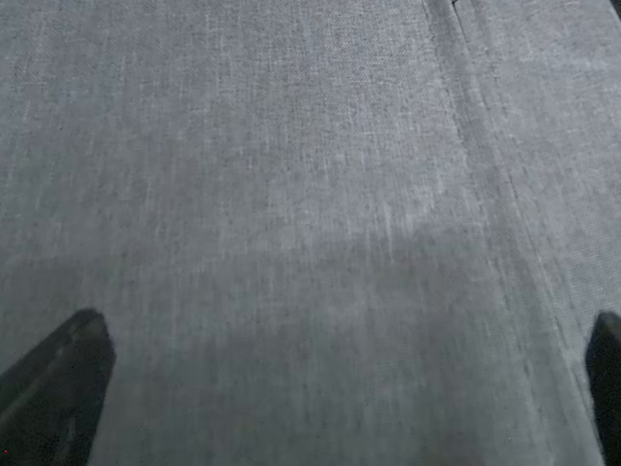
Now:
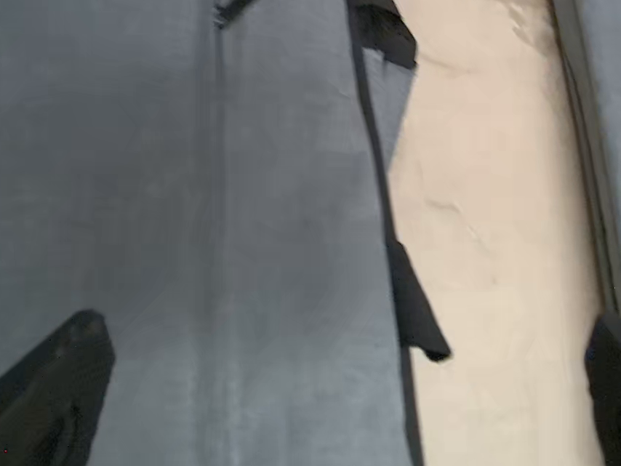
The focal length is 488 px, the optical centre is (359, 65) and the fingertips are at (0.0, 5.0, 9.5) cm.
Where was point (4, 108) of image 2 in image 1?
[234, 105]
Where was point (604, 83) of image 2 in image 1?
out of view
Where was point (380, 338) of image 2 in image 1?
out of view
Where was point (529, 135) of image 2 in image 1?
out of view
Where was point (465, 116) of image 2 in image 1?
out of view
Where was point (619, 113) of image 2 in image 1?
out of view
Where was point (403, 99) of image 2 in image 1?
out of view
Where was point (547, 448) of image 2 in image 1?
out of view
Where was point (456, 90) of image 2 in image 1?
out of view
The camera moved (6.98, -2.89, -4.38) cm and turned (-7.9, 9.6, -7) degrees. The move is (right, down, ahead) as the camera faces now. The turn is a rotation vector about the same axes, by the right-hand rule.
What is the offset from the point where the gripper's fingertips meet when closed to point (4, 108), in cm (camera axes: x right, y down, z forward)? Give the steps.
Same point in image 1: (234, 105)
Lens distortion: small
With the camera's turn undone = (234, 105) rotated by (7.9, -9.6, 7) degrees = (142, 16)
Disparity in x = 142 - 4 = 138 px
Pixels from centre = 142 - 359 = -217 px
Depth = (focal length * move right - pixels from centre * move ahead) / disparity = (488 * 6.98 - (-217) * (-4.38)) / 138 = (3406.24 - 950.46) / 138 = 2455.78 / 138 = 17.8 cm
Right of the camera = (x - centre x) * depth / focal length = (4 - 359) * 17.8 / 488 = -12.9 cm
Down from the camera = (y - centre y) * depth / focal length = (108 - 65) * 17.8 / 488 = 1.6 cm
From the fingertips = (right, down, depth) - fingertips = (-12.9, 1.6, 17.8) - (0.0, 5.0, 9.5) = (-12.9, -3.4, 8.3) cm
Between the fingers? no
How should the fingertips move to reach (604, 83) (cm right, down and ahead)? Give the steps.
Same point in image 1: out of view, so can't triangulate
Estimated depth: about 28.4 cm
Right of the camera = (x - centre x) * depth / focal length = (604 - 359) * 28.4 / 488 = 14.3 cm
Down from the camera = (y - centre y) * depth / focal length = (83 - 65) * 28.4 / 488 = 1.0 cm
From the fingertips = (right, down, depth) - fingertips = (14.3, 1.0, 28.4) - (0.0, 5.0, 9.5) = (14.3, -4.0, 18.9) cm
Between the fingers? no
